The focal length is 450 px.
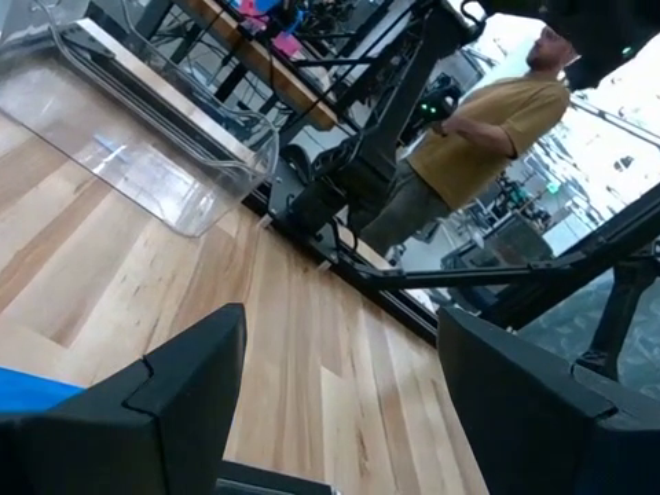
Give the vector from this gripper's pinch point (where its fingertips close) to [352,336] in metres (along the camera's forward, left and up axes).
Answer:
(0.457, -0.023, -0.093)

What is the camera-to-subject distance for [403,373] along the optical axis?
0.598 metres

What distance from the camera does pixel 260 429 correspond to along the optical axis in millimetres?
348

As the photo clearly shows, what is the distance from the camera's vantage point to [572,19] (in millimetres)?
365

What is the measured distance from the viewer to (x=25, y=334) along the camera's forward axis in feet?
0.851

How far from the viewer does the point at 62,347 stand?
0.272m

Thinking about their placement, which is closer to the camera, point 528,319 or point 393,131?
point 393,131

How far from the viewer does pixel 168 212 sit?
0.441m

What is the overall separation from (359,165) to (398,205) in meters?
1.487

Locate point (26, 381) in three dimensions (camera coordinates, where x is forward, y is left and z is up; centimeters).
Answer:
(20.7, 14.7, -6.5)

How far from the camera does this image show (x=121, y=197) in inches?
16.42

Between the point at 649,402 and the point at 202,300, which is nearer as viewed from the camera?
the point at 649,402

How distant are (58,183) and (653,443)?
419mm

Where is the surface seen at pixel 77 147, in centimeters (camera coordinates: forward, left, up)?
(41.5, 24.2, 9.6)

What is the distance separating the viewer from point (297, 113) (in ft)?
5.339

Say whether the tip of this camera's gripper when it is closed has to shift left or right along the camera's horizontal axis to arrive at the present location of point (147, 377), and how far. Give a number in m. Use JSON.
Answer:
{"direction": "left", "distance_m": 0.033}

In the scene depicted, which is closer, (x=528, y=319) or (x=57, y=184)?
(x=57, y=184)

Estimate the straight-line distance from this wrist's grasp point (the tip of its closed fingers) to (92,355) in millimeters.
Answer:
242

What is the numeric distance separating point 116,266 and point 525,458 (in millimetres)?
345

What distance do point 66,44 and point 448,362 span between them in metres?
0.570

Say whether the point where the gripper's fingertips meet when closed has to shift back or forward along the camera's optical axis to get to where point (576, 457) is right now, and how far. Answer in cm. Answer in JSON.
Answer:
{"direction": "back", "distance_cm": 4.6}

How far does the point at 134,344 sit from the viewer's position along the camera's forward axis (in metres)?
0.313

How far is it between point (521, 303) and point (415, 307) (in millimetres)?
165

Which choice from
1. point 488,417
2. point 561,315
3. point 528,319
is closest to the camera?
point 488,417

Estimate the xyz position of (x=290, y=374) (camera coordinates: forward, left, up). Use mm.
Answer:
(423, 38, -121)

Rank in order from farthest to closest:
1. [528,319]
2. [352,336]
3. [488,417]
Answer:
[528,319] > [352,336] > [488,417]

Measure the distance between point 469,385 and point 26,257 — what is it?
0.314 meters
